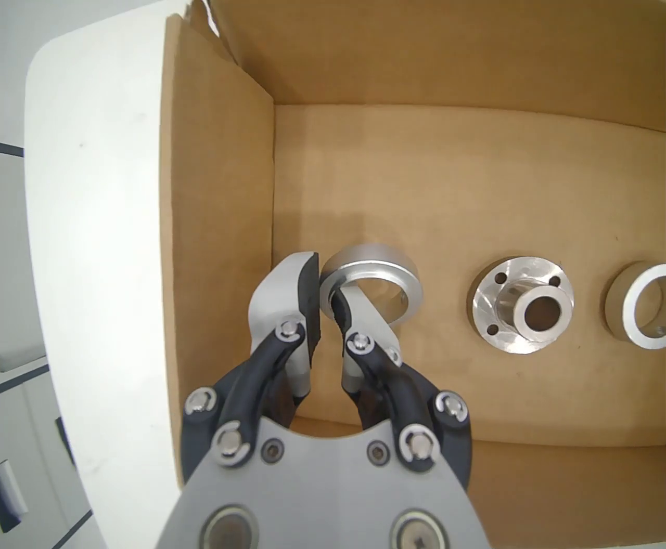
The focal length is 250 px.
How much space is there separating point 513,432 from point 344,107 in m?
0.228

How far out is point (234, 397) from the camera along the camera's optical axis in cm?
6.5

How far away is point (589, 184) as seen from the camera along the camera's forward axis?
12.8 centimetres

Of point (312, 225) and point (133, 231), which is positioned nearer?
point (312, 225)

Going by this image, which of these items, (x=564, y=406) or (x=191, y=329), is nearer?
(x=191, y=329)

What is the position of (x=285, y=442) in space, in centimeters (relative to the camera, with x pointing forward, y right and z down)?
(5.8, -0.9, 3.9)

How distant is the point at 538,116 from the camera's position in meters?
0.127

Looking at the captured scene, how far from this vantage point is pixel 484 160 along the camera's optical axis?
135 millimetres

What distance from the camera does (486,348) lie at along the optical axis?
0.148 meters

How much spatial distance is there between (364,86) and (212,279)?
12.4cm

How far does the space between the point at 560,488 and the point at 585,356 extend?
78mm

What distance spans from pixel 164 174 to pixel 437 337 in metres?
0.162

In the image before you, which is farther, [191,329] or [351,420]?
[351,420]

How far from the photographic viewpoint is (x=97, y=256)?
182 mm

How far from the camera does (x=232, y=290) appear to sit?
125 mm

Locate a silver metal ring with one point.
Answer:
[370, 275]

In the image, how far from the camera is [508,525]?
4.25 inches

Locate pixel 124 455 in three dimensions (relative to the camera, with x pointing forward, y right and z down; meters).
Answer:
(0.210, -0.183, 0.161)

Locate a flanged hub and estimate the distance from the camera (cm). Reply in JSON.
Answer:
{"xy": [524, 303], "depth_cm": 12.0}
